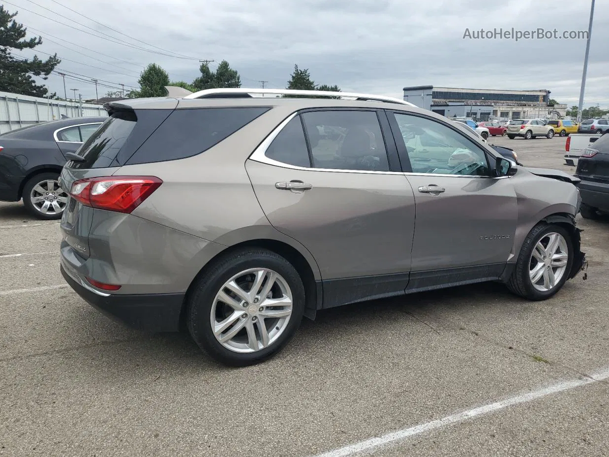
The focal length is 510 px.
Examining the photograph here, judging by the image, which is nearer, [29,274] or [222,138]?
[222,138]

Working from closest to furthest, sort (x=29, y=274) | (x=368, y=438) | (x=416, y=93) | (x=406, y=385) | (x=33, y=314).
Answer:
(x=368, y=438) → (x=406, y=385) → (x=33, y=314) → (x=29, y=274) → (x=416, y=93)

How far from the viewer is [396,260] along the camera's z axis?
3.85 m

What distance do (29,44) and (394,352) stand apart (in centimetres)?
5502

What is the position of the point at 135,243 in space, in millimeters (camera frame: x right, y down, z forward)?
(-989, 86, 2978)

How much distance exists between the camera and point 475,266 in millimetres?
4311

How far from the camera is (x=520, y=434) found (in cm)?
272

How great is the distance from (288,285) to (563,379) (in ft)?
6.24

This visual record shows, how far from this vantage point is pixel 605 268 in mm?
5834

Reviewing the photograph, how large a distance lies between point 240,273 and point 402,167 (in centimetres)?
153

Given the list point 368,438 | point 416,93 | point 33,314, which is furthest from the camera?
point 416,93

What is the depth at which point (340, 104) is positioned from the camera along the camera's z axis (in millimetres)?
3818

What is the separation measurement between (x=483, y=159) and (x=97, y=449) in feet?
11.7

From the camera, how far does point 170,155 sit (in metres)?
3.15

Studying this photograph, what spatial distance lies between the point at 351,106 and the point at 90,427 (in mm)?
2734

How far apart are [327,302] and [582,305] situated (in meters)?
2.57

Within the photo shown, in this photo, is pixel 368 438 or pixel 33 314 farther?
pixel 33 314

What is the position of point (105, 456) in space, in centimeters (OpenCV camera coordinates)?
(-98, 113, 251)

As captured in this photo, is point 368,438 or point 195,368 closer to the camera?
point 368,438

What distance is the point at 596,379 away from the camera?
3.30 m

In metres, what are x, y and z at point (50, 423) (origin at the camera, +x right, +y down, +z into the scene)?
(-1.37, 1.06, 2.76)

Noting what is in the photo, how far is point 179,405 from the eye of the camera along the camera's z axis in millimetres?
2964

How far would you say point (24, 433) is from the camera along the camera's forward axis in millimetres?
2669
